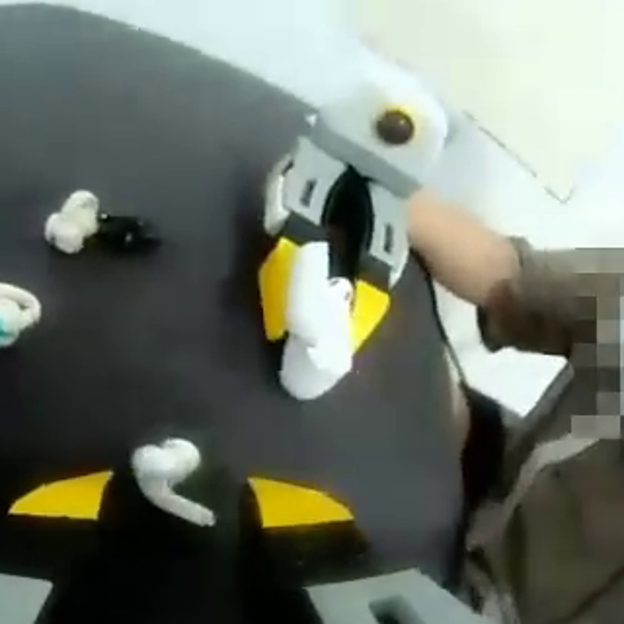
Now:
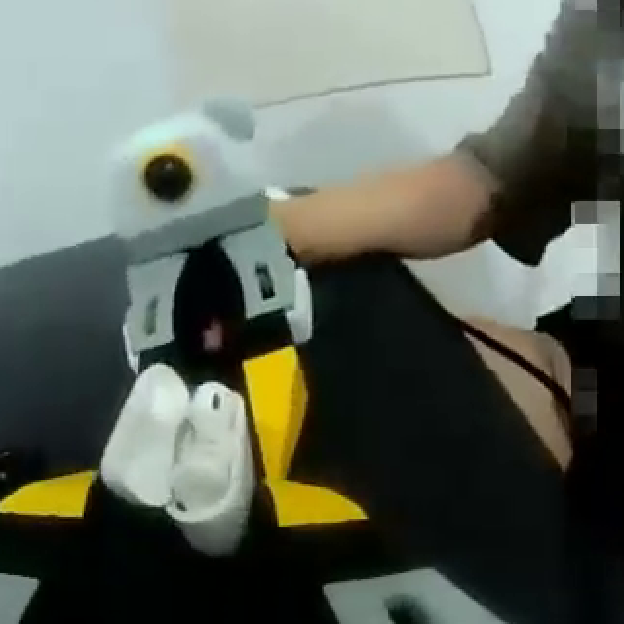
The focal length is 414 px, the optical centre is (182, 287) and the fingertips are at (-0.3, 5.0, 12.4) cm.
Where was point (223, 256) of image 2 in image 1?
[367, 194]
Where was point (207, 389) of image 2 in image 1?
[344, 283]
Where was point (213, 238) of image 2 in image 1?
[370, 178]
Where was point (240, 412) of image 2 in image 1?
[349, 312]
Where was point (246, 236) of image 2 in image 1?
[388, 196]
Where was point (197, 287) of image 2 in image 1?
[344, 193]
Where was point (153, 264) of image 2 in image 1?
[323, 154]
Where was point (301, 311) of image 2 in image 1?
[396, 276]
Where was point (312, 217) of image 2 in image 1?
[415, 208]
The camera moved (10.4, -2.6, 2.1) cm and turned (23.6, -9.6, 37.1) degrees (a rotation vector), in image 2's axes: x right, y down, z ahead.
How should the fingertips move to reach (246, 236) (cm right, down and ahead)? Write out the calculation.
Same point in image 1: (388, 196)
Lens distortion: too large to triangulate
Depth ≈ 20.8 cm
Right of the camera = (x - centre x) * depth / focal length = (246 - 182) * 20.8 / 414 = 3.2 cm
Down from the camera = (y - centre y) * depth / focal length = (236 - 287) * 20.8 / 414 = -2.6 cm
Offset = (right, down, depth) - fingertips = (3.2, -2.6, 20.8) - (-0.3, 5.0, 12.4) = (3.5, -7.6, 8.4) cm
Between the fingers? no
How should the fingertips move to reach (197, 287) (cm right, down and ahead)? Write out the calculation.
Same point in image 1: (344, 193)
Lens distortion: large, but it mostly cancels out here
With the camera's turn undone = (344, 193) rotated by (-23.6, 9.6, -37.1) degrees = (374, 251)
Shift in x = 374 - 197 = 177 px
Pixels from centre = 374 - 182 = 192 px
Depth = (focal length * move right - pixels from centre * move ahead) / shift = (414 * 10.4 - 192 * 2.1) / 177 = (4305.6 - 403.2) / 177 = 3902.4 / 177 = 22.0 cm
Right of the camera = (x - centre x) * depth / focal length = (197 - 182) * 22.0 / 414 = 0.8 cm
Down from the camera = (y - centre y) * depth / focal length = (287 - 287) * 22.0 / 414 = 0.0 cm
Offset = (right, down, depth) - fingertips = (0.8, 0.0, 22.0) - (-0.3, 5.0, 12.4) = (1.1, -5.0, 9.6) cm
Between the fingers? no
